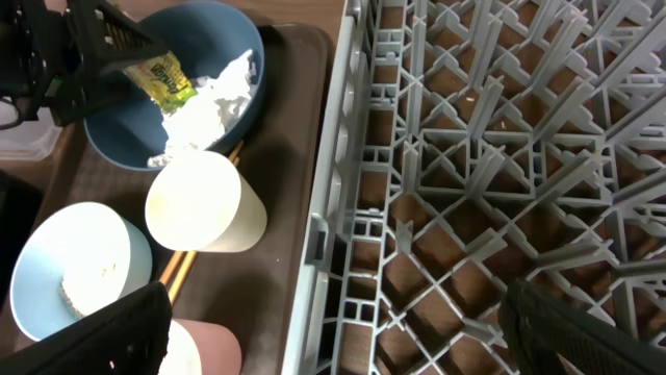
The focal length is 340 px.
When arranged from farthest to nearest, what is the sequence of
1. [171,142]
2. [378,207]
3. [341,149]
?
[171,142] → [378,207] → [341,149]

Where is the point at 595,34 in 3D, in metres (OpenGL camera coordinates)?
(0.240, 0.136, -0.302)

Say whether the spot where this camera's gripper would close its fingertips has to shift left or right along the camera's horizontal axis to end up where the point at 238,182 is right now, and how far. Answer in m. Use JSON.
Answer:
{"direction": "left", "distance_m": 0.065}

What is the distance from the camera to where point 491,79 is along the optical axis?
0.225 metres

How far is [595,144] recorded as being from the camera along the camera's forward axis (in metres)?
0.272

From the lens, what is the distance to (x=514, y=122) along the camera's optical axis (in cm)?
29.6

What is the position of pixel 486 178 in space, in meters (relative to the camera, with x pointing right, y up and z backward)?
(0.110, 0.005, -0.237)

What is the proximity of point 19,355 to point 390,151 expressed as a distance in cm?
27.5

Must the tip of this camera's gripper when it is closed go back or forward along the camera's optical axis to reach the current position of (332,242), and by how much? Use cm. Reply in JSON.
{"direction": "forward", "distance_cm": 14.8}

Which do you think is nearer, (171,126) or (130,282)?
(130,282)

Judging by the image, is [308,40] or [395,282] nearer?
[395,282]

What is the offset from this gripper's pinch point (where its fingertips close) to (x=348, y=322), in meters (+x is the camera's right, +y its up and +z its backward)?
(0.015, -0.073, -0.171)

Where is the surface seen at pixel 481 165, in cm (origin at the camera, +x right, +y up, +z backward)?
(10.2, 1.4, -22.8)

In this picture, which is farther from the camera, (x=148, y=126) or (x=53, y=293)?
(x=148, y=126)

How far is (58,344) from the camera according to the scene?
6.1 cm

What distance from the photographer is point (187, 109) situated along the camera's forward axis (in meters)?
0.350

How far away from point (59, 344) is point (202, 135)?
0.296 metres

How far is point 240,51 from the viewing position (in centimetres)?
36.9

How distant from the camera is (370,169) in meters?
0.311

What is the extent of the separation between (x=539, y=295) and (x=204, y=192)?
22.0 cm

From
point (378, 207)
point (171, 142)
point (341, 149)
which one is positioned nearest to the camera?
point (341, 149)

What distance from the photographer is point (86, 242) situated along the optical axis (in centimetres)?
32.6

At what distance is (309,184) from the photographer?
0.323 m

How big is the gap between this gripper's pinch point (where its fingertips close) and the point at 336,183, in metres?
0.158

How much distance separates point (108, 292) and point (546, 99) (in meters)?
0.437

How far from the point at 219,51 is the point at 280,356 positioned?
327mm

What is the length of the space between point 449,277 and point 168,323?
233mm
